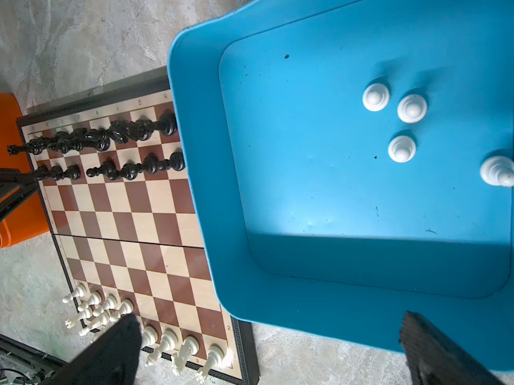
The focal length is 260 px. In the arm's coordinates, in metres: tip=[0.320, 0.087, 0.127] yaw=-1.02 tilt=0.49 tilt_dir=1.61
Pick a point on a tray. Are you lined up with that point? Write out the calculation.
Tray: pixel (370, 263)
Where the gripper would land: (332, 213)
Gap right in the image ≈ 0.029 m
Gap up in the image ≈ -0.033 m
Image right, in the arm's axes = (cos(yaw), sin(yaw)) = (cos(-1.02), sin(-1.02)) = (0.523, -0.852)
Image up, in the arm's axes = (-sin(yaw), cos(yaw)) = (0.852, 0.523)
Move = gap right × image right + gap up × image up = 0.029 × (0.523, -0.852) + (-0.033) × (0.852, 0.523) = (-0.013, -0.042) m
Target = tip + move = (0.320, 0.087) + (-0.013, -0.042) = (0.307, 0.045) m
Length of the move = √((-0.013)² + (-0.042)²) = 0.044 m
Lined up (within 0.02 m)? 0.044 ≥ 0.02, so no
